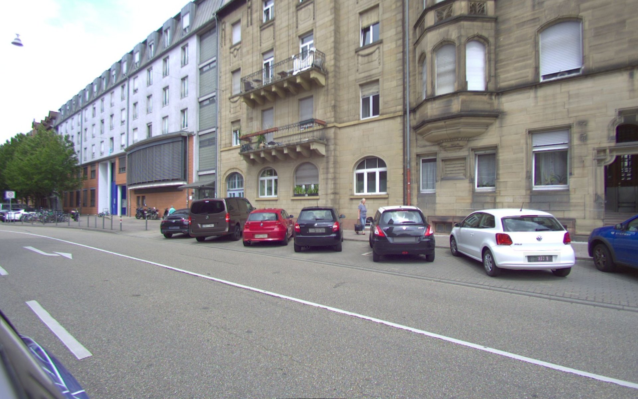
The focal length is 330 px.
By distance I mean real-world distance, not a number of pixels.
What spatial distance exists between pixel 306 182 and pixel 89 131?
43248 mm

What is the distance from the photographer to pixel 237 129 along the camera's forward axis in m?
23.9

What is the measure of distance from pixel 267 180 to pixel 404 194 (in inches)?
368

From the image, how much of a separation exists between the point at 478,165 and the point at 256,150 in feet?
39.8

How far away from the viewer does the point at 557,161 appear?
12.0 m

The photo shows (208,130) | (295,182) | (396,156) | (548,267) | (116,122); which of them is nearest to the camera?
(548,267)

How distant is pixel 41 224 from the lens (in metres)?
30.2

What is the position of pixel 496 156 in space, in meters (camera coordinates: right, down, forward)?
(7.10, -1.58, 12.90)

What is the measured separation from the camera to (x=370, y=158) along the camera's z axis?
54.3 feet

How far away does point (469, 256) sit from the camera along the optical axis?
32.2 ft

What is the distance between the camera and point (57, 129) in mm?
60583

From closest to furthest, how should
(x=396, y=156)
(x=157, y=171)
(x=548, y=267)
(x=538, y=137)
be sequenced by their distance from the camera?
1. (x=548, y=267)
2. (x=538, y=137)
3. (x=396, y=156)
4. (x=157, y=171)

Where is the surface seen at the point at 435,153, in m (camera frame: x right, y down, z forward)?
(5.22, -1.88, 14.29)

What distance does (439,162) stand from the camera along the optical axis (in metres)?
17.3

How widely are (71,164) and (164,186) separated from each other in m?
23.3

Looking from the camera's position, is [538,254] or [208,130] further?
[208,130]

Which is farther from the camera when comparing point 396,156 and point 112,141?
point 112,141

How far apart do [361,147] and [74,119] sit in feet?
179

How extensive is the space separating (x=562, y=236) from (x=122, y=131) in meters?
42.8

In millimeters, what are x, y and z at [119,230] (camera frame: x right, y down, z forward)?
(-12966, 2090, 22096)

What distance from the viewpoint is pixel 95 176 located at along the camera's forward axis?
146 ft

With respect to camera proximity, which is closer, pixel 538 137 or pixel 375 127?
pixel 538 137

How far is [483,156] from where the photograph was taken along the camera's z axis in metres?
13.5
